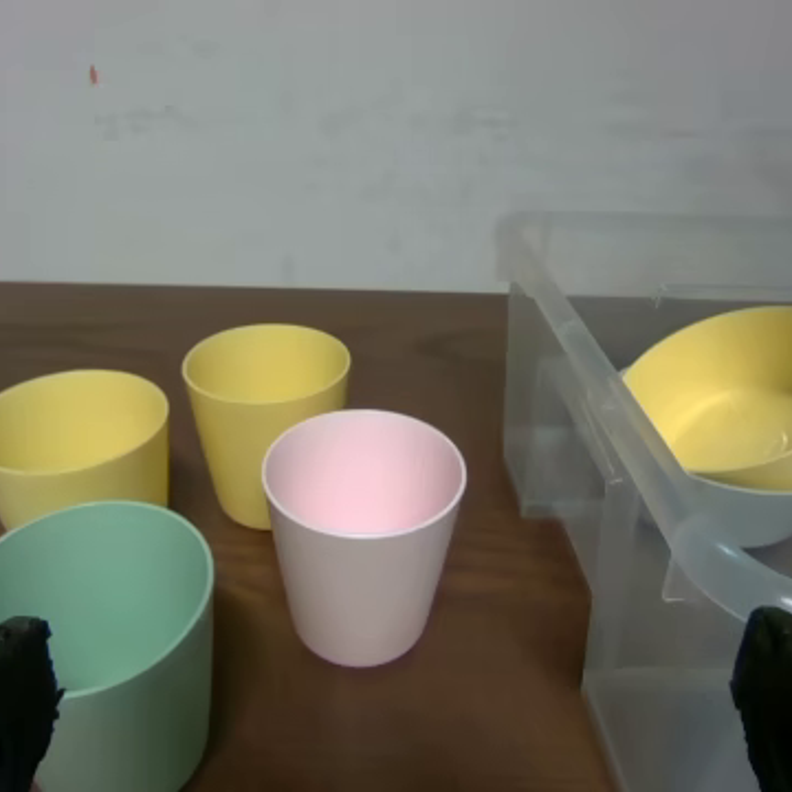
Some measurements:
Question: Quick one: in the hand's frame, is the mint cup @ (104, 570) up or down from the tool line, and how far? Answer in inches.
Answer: down 3.7

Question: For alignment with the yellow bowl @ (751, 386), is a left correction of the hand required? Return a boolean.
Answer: false

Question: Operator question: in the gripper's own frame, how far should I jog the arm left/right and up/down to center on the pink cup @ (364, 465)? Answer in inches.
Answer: left 0.3, then down 3.4

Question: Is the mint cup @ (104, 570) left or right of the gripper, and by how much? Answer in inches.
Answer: left 3.8

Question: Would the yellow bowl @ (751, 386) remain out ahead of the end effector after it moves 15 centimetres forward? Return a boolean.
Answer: true

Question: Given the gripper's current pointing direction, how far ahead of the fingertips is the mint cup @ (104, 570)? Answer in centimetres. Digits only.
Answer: 12.9

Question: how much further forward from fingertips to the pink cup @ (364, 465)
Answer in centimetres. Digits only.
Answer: 18.9

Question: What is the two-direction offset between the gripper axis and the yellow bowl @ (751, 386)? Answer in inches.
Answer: right 7.6, then down 3.3

